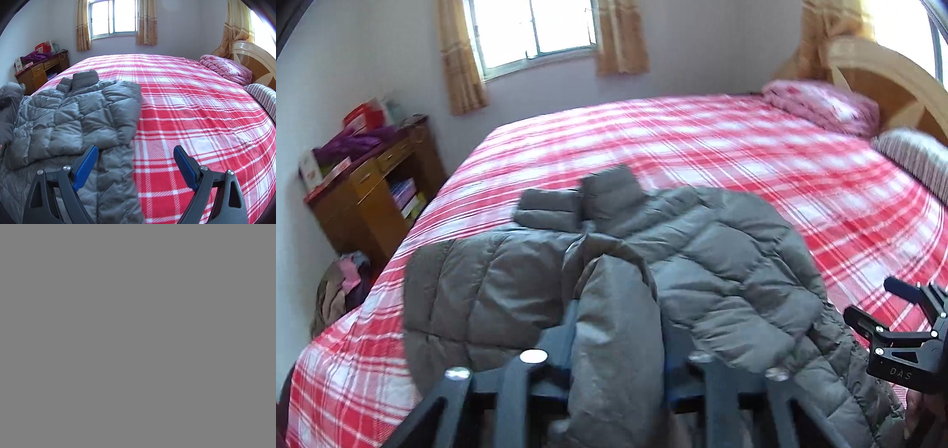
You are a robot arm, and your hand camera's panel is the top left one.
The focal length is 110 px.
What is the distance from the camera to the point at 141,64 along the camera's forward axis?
2.209 feet

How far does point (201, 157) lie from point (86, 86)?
1.364 feet

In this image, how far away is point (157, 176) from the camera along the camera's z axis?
14.7 centimetres

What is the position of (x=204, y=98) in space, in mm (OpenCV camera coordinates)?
(258, -73, 323)

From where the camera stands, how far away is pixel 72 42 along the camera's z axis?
1517 millimetres

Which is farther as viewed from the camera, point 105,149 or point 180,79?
point 180,79

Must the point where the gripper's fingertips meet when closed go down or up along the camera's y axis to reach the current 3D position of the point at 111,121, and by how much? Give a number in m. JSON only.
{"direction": "up", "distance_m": 0.031}

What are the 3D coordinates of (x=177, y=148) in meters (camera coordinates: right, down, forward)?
(0.046, 0.032, 0.101)

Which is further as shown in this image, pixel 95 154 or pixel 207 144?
pixel 207 144

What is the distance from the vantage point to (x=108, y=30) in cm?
152.9

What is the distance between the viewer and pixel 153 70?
0.552 meters

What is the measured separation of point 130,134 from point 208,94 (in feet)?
1.238

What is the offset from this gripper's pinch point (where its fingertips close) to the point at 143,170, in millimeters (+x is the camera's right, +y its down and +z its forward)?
(13, 48, 29)

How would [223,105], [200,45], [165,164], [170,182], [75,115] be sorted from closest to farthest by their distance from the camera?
1. [170,182]
2. [165,164]
3. [75,115]
4. [223,105]
5. [200,45]

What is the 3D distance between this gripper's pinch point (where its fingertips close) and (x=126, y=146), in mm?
44

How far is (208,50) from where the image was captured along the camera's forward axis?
151.5 cm

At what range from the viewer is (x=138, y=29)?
146.5 centimetres

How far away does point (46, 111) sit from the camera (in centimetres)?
24.2

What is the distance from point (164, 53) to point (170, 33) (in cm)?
47.1

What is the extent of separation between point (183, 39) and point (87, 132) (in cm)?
233.9

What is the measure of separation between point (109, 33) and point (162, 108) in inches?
85.90

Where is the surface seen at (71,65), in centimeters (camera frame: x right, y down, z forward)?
(-142.1, -119.9, 186.5)

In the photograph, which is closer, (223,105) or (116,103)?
(116,103)

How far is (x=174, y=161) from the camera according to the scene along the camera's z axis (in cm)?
16.4

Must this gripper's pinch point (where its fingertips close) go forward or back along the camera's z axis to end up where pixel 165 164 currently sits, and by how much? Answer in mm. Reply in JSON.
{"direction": "forward", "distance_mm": 33}

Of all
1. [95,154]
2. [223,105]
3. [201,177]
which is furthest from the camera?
[223,105]

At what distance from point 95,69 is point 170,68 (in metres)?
0.493
